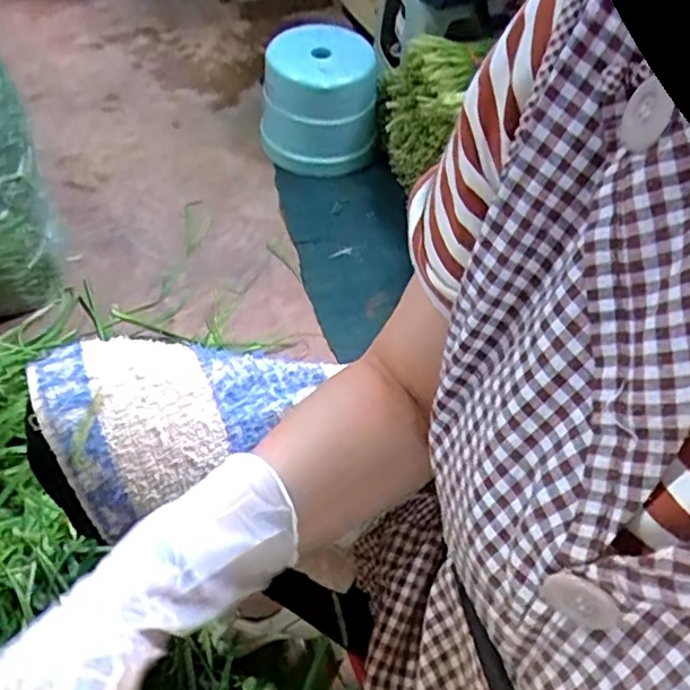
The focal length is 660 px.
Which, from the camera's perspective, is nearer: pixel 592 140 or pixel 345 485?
pixel 592 140

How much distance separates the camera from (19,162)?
1.03m

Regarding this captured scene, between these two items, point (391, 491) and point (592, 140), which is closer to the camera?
point (592, 140)

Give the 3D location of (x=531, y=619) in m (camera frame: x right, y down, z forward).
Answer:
(0.068, 0.100, 0.241)

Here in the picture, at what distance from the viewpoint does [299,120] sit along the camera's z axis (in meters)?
1.30

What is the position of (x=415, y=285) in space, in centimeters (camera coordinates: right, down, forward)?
(4.2, -3.5, 39.0)

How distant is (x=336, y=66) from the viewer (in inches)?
49.45

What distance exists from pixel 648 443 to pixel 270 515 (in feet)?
0.62

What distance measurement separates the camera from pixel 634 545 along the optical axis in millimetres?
219

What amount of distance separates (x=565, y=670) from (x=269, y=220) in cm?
116.2

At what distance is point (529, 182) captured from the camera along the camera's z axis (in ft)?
0.81

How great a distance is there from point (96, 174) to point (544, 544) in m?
1.26

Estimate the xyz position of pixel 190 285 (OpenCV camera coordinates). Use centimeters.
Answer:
(-27.7, -10.7, 118.2)

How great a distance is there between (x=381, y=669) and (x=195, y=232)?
99.6cm

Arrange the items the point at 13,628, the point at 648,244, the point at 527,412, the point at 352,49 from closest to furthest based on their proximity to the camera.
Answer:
the point at 648,244, the point at 527,412, the point at 13,628, the point at 352,49

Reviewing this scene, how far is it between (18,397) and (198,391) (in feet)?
1.98

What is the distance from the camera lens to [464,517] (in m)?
0.28

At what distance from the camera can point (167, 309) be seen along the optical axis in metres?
1.14

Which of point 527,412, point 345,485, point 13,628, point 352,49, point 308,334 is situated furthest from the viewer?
point 352,49

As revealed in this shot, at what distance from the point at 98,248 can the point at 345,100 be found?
21.78 inches

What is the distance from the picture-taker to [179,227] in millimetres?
1249

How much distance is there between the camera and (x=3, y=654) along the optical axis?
269mm

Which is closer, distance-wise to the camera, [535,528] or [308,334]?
[535,528]
